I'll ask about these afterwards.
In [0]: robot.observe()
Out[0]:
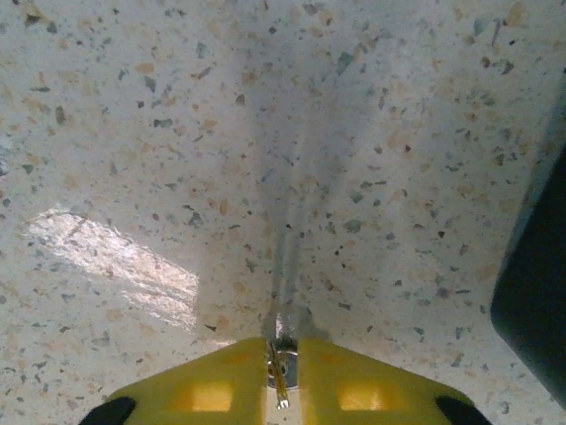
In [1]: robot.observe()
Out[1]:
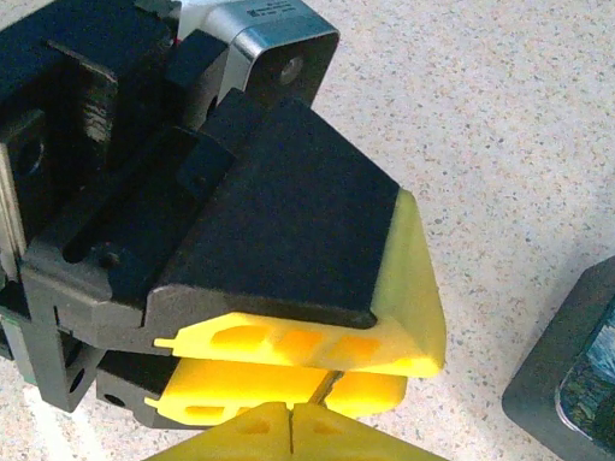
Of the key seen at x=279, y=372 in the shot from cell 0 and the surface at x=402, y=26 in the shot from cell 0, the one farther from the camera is the key seen at x=279, y=372 in the shot from cell 0.
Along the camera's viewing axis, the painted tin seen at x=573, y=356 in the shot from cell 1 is 238 mm out.
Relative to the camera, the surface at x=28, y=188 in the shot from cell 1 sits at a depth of 71 mm.
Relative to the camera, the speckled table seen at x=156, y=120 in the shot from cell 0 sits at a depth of 83 mm.
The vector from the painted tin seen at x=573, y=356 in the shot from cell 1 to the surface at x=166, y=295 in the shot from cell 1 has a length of 233 mm.
